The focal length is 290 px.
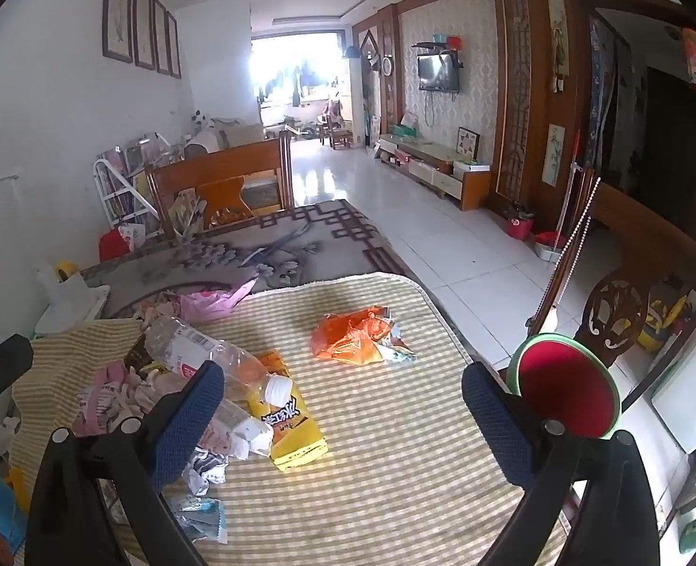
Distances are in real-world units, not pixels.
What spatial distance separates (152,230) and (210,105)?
2.746 metres

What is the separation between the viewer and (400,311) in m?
0.426

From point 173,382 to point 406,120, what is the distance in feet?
13.397

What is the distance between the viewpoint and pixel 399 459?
0.838ft

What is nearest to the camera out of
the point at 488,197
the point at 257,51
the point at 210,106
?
the point at 488,197

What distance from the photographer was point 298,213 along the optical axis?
0.730 m

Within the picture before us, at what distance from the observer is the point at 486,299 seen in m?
1.533

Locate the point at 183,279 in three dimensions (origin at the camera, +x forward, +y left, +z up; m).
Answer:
(0.532, 0.334, 0.007)

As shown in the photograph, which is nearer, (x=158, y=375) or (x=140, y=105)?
(x=158, y=375)

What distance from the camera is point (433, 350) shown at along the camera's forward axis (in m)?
0.364

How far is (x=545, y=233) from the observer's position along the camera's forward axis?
1.813 m

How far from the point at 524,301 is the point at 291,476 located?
1.667 metres

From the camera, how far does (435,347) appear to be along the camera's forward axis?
368 millimetres

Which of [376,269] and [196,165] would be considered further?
[196,165]

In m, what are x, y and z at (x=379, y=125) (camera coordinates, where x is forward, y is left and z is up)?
(4.103, -0.507, 2.460)

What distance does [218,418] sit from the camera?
209mm

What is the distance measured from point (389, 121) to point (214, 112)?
242.0 cm

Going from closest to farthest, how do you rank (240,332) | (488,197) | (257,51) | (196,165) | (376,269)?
(240,332) → (376,269) → (196,165) → (488,197) → (257,51)

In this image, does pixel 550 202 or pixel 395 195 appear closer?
pixel 550 202

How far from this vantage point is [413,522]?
19.9 cm

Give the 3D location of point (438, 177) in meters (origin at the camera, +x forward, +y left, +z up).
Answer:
(2.660, -0.887, 1.035)

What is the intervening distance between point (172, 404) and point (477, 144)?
9.952 feet

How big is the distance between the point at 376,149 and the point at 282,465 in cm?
427.1
